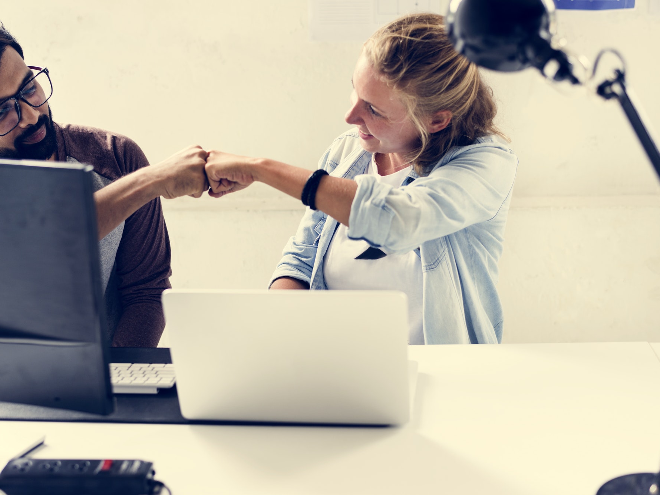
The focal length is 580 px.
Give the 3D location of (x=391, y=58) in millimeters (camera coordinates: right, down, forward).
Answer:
(123, -382, 1167)

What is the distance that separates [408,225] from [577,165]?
1.10m

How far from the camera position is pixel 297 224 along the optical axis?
2019mm

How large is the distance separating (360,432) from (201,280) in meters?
1.38

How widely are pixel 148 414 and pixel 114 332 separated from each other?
2.13ft

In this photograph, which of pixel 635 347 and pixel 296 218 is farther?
pixel 296 218

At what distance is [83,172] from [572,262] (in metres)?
1.78

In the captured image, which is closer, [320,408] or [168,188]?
[320,408]

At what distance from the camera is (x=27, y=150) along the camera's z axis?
1.34m

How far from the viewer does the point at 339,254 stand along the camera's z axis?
1376 millimetres

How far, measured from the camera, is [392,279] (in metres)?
1.33

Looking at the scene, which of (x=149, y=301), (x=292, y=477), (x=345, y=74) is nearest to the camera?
(x=292, y=477)

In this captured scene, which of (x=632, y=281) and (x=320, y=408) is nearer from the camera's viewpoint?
(x=320, y=408)

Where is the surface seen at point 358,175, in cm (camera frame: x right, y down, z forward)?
(6, -15, 119)

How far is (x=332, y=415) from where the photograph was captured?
81 cm

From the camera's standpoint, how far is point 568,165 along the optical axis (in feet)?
6.32

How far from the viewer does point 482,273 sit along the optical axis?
1.33 m

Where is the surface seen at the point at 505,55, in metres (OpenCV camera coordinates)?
(0.18, -0.20, 0.60)

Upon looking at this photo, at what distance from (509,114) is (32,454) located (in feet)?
5.41

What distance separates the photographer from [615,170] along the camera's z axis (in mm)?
1926

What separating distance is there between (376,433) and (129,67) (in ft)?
5.20

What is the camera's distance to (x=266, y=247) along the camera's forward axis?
2040mm

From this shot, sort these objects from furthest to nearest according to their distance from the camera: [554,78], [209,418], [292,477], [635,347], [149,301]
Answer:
[149,301] > [635,347] > [209,418] > [292,477] > [554,78]
